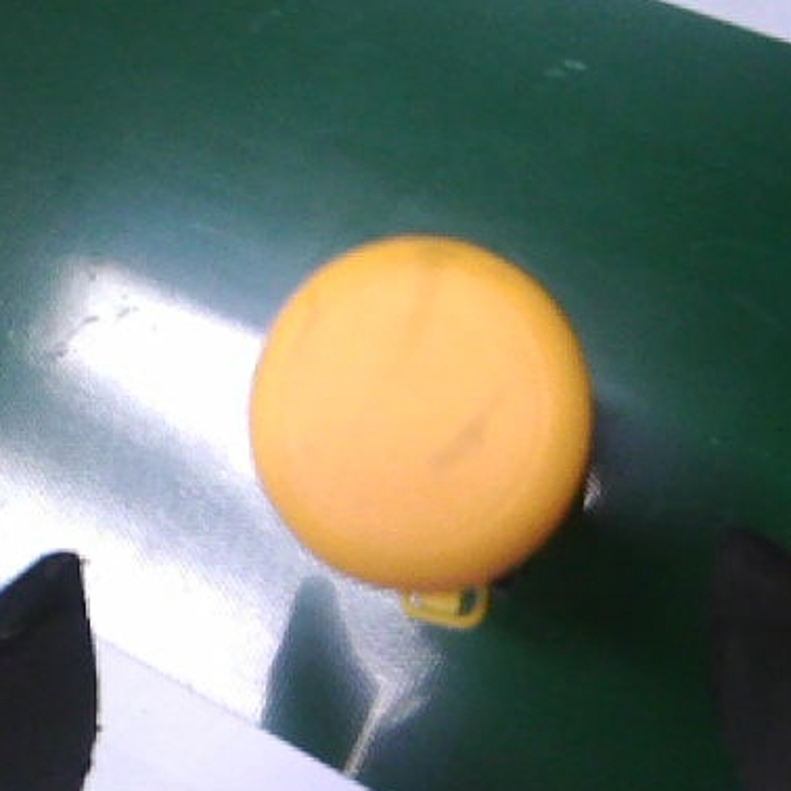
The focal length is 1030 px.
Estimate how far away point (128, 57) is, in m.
0.209
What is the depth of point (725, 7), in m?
0.265
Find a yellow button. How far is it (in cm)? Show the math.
Position in the image: (423, 407)
Opposite edges: (421, 237), (421, 591)
Span in pixels = 591 - 237 = 354 px
True span ≈ 3.6 cm
Depth = focal length × true span / span in pixels = 1030 × 3.6 / 354 = 10.5 cm
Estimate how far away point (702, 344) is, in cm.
18.0
